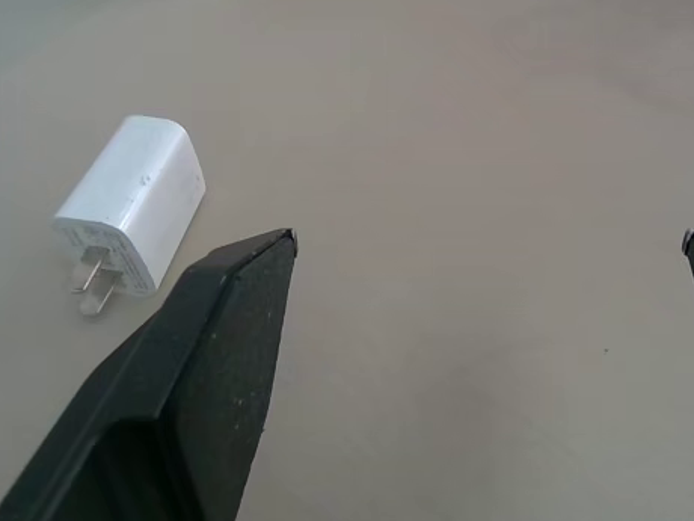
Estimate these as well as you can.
[request] Test: the white charger seen at <122, 222> width greater than 0.72 in? Reply YES or NO.
[reply] YES.
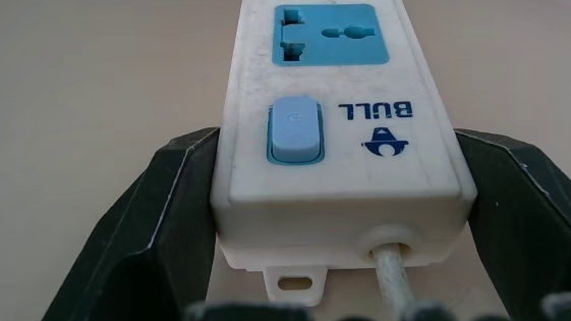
[request] Test: the switch width greater than 0.86 in? Reply YES or NO.
[reply] NO.
